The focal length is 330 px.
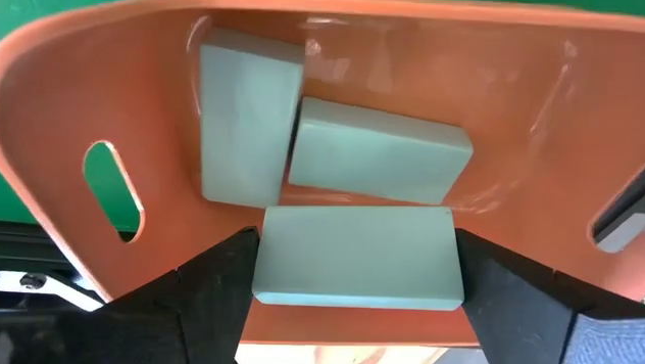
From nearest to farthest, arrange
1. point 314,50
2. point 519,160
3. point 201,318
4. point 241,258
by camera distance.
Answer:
point 201,318, point 241,258, point 314,50, point 519,160

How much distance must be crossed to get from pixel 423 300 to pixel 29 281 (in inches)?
6.79

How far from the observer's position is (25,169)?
0.064 meters

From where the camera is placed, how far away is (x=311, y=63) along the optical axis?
0.372 feet

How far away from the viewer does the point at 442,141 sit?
0.401 feet

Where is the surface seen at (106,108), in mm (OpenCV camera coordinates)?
(-54, -18, 83)

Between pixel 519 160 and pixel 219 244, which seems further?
pixel 519 160

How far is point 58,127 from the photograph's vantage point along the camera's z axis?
0.069 m

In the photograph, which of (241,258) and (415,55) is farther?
(415,55)

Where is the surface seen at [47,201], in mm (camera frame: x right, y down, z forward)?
(-59, 4, 70)

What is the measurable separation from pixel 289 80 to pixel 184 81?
0.038 meters

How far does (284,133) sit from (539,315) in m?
0.087

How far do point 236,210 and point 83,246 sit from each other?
69 millimetres

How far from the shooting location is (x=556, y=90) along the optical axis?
0.124 meters

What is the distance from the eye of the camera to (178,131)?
0.402 feet

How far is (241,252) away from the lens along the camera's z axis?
0.289 feet

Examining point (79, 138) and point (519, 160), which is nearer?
point (79, 138)

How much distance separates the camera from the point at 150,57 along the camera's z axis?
9.5 centimetres

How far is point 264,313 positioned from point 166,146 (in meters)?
0.071

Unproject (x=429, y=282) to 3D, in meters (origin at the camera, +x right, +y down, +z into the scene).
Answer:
(0.030, 0.028, 0.092)

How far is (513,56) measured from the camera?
0.115m

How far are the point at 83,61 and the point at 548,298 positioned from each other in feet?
0.348

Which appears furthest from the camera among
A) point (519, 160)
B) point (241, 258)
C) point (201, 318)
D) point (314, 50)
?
point (519, 160)
